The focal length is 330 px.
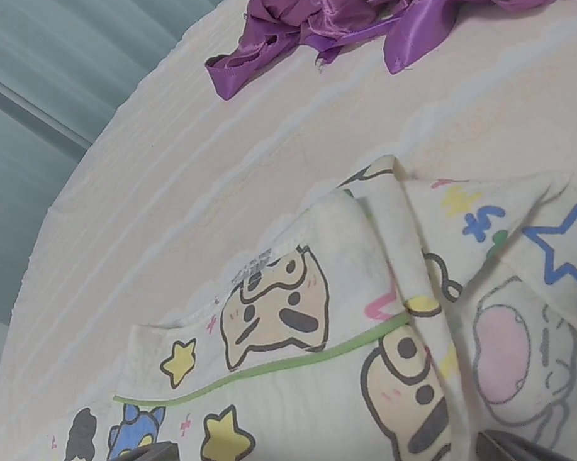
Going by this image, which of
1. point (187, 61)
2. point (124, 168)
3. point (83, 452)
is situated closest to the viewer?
point (83, 452)

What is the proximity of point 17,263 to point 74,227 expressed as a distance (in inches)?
64.90

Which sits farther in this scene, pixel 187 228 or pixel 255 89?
pixel 255 89

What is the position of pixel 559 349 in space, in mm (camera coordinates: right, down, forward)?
(69, 28, 63)

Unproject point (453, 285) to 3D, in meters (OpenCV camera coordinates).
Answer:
(0.045, 0.014, 0.081)

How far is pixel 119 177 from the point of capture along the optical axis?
48.0 cm

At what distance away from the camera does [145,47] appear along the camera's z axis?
1221 mm

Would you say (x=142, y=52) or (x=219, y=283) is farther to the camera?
(x=142, y=52)

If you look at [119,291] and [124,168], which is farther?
[124,168]

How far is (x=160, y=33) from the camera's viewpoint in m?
1.203

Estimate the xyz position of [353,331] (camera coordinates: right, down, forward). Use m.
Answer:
(0.017, 0.026, 0.081)

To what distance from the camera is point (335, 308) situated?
0.289 ft

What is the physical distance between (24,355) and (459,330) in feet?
2.222

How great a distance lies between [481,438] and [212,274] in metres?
0.147

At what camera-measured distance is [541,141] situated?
0.312 ft

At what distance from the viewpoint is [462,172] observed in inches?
4.34

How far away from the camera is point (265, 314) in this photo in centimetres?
10.6

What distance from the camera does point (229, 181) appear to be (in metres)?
0.218

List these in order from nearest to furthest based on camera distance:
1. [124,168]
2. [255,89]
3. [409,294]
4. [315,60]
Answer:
[409,294], [315,60], [255,89], [124,168]

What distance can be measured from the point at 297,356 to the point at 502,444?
60mm

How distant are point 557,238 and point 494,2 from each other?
0.139 m

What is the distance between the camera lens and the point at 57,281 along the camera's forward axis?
1.570 ft

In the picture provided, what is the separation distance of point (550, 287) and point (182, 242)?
0.678ft
